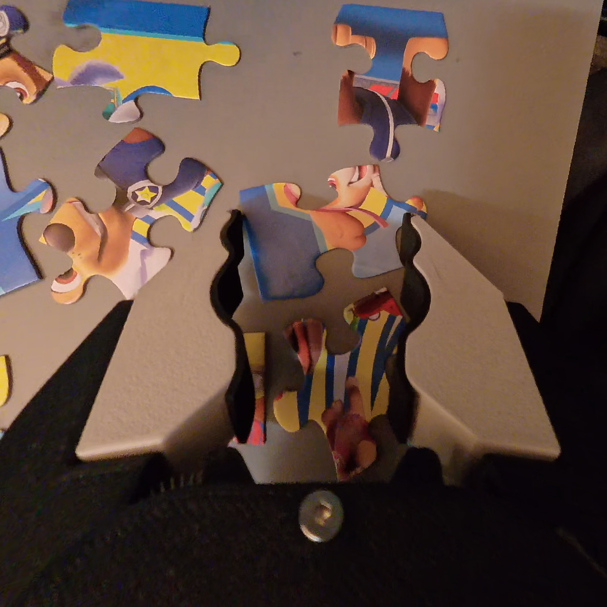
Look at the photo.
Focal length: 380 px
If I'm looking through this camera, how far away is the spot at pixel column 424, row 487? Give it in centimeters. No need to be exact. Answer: 6 cm
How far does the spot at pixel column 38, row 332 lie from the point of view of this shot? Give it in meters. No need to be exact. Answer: 0.15 m
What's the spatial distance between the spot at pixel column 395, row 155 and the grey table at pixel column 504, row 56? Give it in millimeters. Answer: 70 mm
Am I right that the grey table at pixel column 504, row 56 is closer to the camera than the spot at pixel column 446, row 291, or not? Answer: no
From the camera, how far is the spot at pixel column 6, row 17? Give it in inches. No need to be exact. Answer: 6 in
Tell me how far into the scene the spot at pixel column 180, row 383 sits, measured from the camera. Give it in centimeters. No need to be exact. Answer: 8 cm
